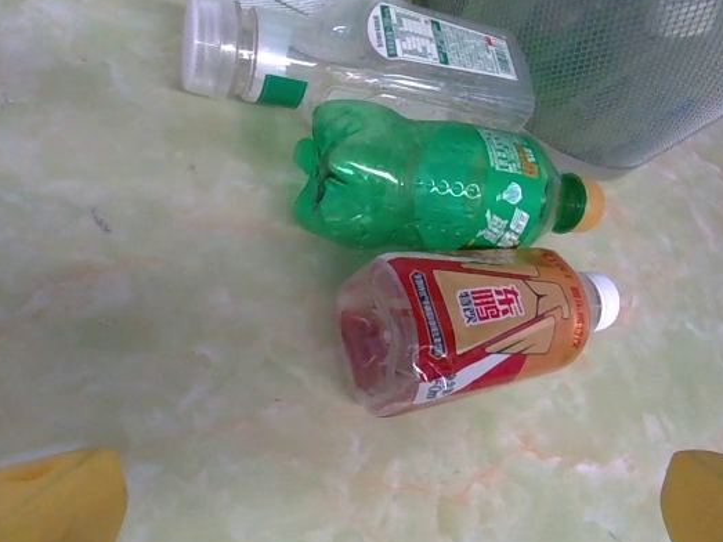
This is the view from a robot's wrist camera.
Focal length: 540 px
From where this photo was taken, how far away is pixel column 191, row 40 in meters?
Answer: 0.218 metres
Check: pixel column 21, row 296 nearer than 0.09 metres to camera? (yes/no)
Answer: no
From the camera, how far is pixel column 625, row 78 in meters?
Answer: 0.272 metres
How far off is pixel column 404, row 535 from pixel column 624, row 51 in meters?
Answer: 0.245 metres
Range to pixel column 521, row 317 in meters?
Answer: 0.205 metres
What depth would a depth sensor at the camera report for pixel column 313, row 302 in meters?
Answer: 0.236 metres
